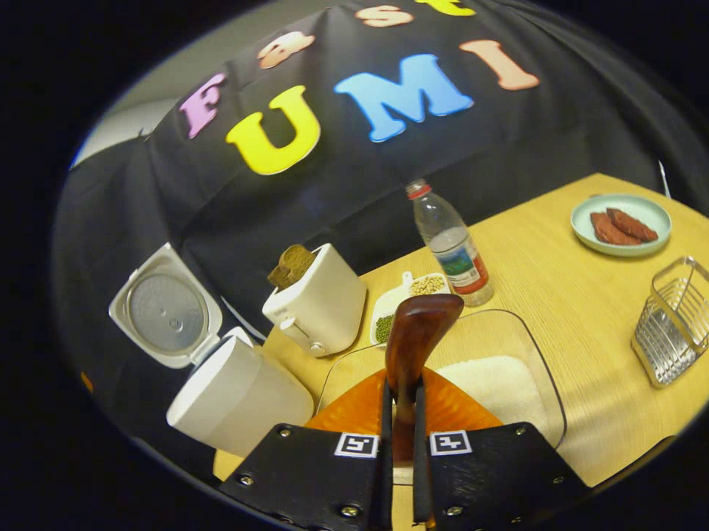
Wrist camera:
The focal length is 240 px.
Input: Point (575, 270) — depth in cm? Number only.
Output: 25.0
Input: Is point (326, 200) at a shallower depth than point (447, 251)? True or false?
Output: false
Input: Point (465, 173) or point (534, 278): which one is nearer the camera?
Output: point (534, 278)
